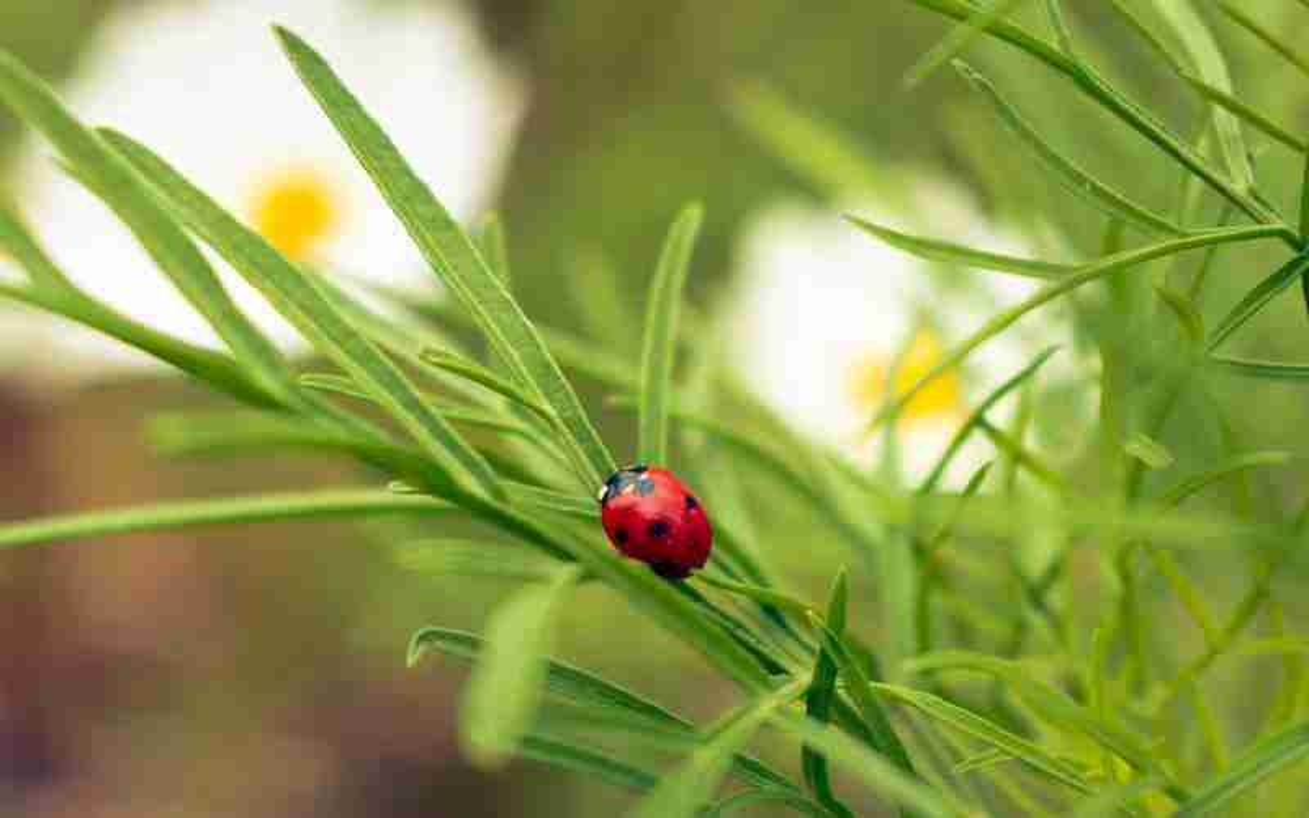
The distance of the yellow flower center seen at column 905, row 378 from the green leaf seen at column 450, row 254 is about 19 centimetres.
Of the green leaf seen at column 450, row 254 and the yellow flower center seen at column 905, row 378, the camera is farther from the yellow flower center.
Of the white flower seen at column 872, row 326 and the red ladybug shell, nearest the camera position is the red ladybug shell.
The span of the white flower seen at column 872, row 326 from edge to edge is 4 centimetres.
